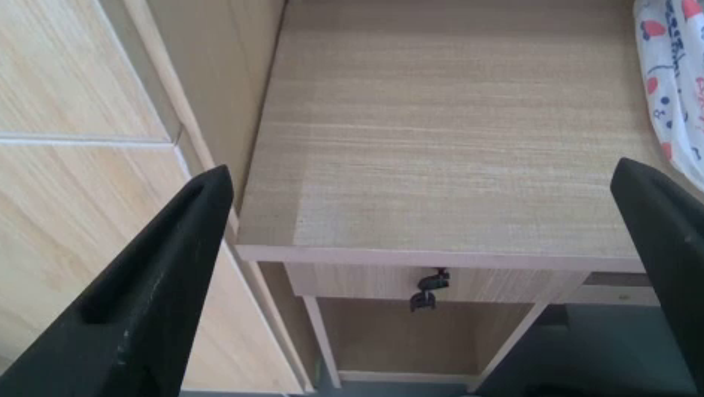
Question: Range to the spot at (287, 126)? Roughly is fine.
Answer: 46 cm.

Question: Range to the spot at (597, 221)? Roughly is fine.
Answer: 40 cm.

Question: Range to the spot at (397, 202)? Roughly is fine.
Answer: 41 cm.

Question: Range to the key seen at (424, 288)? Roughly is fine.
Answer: 43 cm.

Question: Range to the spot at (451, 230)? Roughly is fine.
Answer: 40 cm.

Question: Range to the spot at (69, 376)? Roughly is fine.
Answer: 7 cm.

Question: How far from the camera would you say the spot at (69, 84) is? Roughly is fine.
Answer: 27 cm.

